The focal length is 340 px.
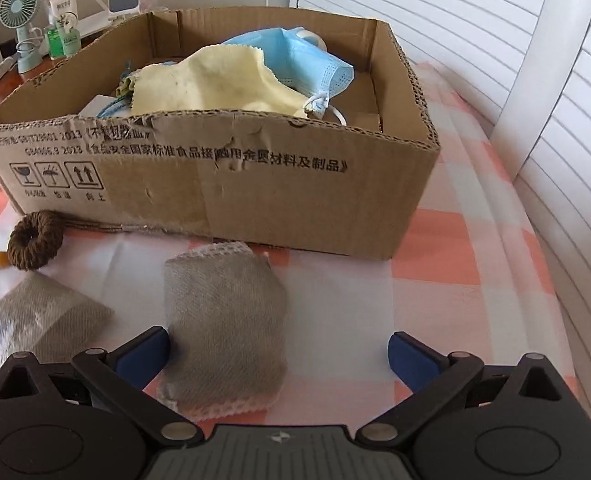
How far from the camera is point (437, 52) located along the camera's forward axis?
387 mm

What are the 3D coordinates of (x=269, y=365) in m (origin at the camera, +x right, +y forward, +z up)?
(-0.010, 0.130, -0.051)

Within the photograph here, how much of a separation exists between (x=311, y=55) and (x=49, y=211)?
20.9cm

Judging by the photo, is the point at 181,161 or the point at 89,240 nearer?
the point at 181,161

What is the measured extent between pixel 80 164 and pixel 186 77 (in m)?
0.11

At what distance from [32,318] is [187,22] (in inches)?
12.64

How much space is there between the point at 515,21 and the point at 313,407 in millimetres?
404

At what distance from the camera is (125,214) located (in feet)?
0.55

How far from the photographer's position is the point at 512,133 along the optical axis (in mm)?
275

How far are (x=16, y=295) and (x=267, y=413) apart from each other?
13.8 cm

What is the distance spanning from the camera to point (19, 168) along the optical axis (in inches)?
5.68

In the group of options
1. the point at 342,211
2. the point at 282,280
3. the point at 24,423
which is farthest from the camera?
the point at 282,280

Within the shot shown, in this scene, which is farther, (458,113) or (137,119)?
(458,113)

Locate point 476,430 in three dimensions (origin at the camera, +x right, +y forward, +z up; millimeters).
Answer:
(35, 50, -35)

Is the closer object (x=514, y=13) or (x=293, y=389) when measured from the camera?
(x=293, y=389)

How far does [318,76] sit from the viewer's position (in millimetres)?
217

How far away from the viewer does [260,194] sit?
0.15 meters

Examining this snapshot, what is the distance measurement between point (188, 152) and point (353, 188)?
0.07m

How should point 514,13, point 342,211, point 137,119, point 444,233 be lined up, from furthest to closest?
1. point 514,13
2. point 444,233
3. point 342,211
4. point 137,119

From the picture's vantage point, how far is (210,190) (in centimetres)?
15.0

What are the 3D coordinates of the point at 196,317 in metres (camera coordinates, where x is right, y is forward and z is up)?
(-0.042, 0.137, -0.033)

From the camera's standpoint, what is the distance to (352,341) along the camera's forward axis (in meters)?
0.15

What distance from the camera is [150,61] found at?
1.034 feet
